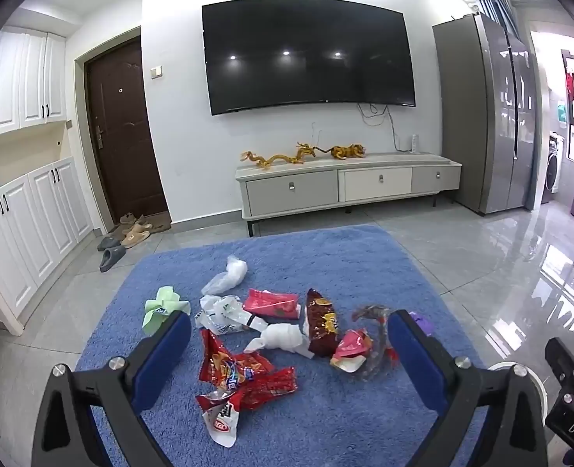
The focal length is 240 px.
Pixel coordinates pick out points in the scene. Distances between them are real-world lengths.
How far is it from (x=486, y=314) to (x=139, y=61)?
10.394 feet

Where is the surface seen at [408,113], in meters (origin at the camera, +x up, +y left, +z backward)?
(1.005, -1.004, -1.621)

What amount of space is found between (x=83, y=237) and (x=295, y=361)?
2.541m

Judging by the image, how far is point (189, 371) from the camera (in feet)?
0.801

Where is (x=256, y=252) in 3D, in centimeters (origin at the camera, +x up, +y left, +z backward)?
(-3.8, 6.0, -47.0)

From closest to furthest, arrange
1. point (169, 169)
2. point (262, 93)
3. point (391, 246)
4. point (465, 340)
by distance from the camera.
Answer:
1. point (465, 340)
2. point (391, 246)
3. point (262, 93)
4. point (169, 169)

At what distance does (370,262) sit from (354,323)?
14.5 centimetres

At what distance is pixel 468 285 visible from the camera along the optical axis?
88.9 centimetres

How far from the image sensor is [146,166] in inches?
79.21

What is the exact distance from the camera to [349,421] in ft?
0.573

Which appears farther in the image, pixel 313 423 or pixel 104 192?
pixel 104 192

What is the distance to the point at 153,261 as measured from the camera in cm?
48.4

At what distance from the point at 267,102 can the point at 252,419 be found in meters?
1.608

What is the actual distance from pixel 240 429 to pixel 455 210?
2.127m

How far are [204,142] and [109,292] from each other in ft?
3.879

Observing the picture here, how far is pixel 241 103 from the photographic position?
1.377 meters

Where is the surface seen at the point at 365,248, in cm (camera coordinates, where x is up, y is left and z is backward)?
(-2.8, -14.9, -43.9)

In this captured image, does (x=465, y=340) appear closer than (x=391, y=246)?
Yes

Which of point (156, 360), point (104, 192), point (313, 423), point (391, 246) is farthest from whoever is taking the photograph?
point (104, 192)

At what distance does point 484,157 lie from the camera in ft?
4.325

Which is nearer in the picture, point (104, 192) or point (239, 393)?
point (239, 393)

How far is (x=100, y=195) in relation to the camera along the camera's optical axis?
1937 millimetres

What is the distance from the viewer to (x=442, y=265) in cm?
106.7
